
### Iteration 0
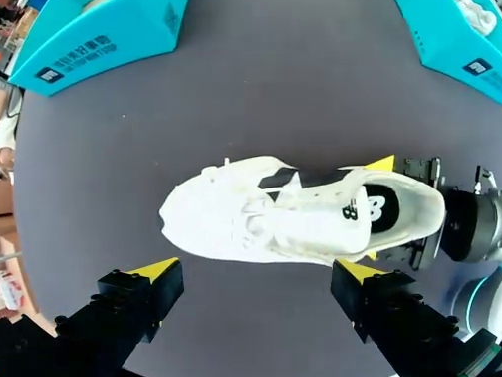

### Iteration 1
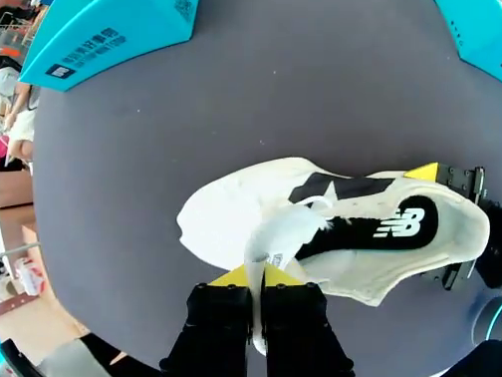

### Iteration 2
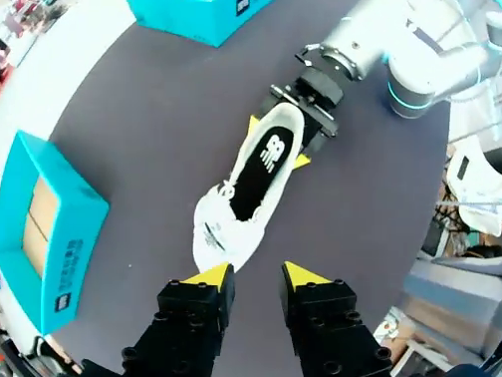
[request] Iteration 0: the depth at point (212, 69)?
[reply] 0.252 metres
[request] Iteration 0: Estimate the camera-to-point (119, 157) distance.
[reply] 0.267 metres
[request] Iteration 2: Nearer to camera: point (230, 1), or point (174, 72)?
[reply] point (230, 1)
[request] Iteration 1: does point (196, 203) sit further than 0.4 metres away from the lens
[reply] no
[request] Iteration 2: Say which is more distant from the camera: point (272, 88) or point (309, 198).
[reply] point (309, 198)
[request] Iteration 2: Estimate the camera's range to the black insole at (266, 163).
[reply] 0.335 metres
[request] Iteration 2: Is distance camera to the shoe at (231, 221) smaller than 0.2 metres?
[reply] no
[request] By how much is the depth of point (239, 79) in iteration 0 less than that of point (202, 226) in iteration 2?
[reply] 0.076 metres
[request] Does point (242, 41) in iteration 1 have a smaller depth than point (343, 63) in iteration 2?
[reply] yes
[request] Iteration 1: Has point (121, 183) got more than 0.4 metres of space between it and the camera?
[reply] no
